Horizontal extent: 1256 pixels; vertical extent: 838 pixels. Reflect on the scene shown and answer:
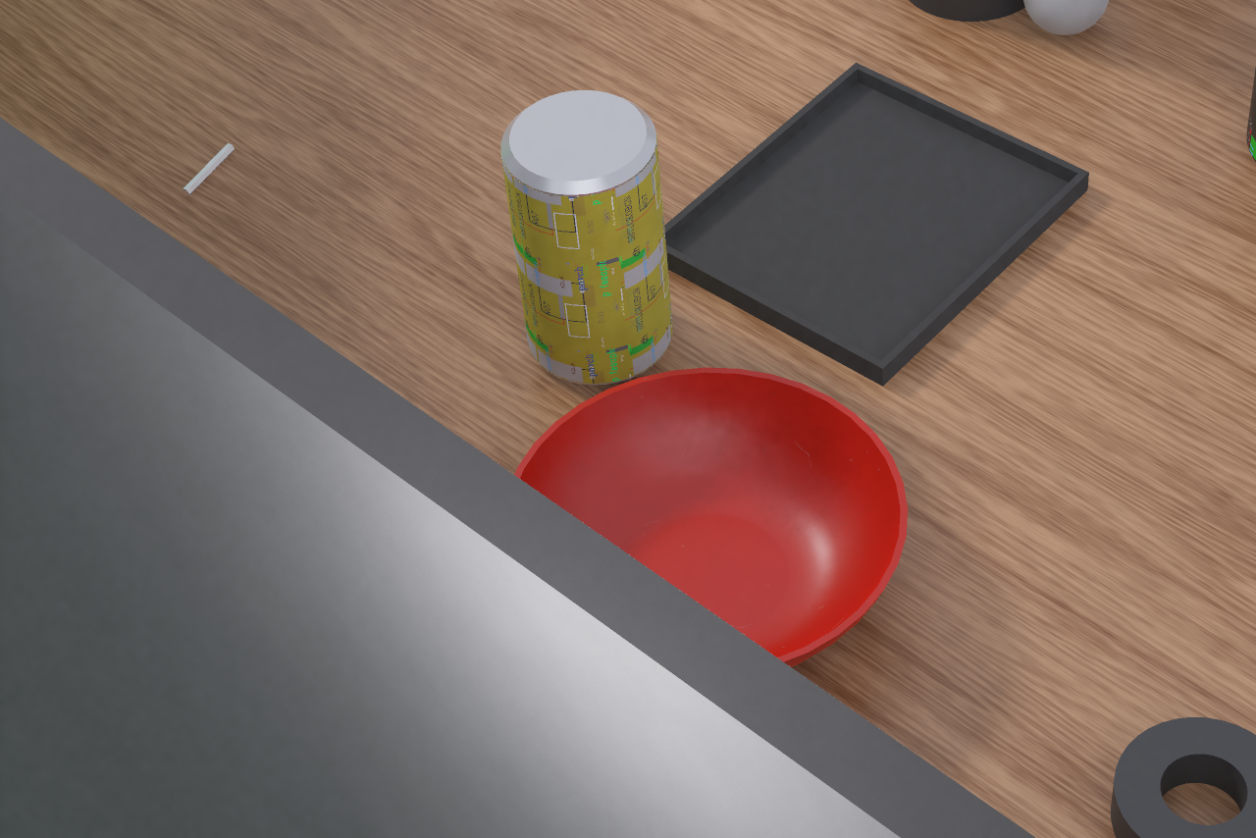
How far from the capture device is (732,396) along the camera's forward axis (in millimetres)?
1093

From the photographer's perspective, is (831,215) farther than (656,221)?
Yes

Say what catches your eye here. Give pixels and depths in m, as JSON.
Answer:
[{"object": "can", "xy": [589, 235], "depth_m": 1.077}]

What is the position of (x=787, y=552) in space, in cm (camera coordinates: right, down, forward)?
(6.6, 5.6, 107.0)

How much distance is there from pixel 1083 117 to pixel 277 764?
561mm

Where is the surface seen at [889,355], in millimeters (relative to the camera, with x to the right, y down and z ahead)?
(115, -28, 1133)

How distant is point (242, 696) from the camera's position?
875 millimetres

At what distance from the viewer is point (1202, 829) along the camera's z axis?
0.947 meters

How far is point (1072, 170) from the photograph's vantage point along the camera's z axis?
1.207 m

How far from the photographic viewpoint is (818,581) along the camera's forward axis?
1.057m

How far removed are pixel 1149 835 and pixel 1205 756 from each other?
0.143ft

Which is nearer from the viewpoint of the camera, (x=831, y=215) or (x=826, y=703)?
(x=826, y=703)

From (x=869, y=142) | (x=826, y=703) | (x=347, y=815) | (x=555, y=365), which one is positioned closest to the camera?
(x=826, y=703)

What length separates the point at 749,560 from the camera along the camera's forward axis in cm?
106.9

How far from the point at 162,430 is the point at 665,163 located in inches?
20.18

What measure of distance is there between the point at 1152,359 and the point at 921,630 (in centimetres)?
18.4

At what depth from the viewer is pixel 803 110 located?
1249mm

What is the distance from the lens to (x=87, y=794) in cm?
111.9
